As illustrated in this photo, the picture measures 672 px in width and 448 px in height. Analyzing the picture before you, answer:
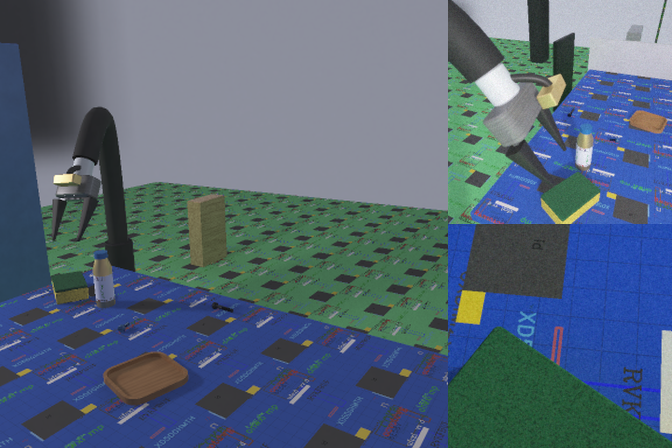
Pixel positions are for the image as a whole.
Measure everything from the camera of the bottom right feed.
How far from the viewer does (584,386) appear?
236 mm

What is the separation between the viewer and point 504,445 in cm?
22.6

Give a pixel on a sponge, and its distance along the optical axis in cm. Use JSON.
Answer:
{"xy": [548, 447], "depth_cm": 22.5}

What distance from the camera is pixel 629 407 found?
269 mm

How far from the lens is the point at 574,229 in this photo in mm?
310
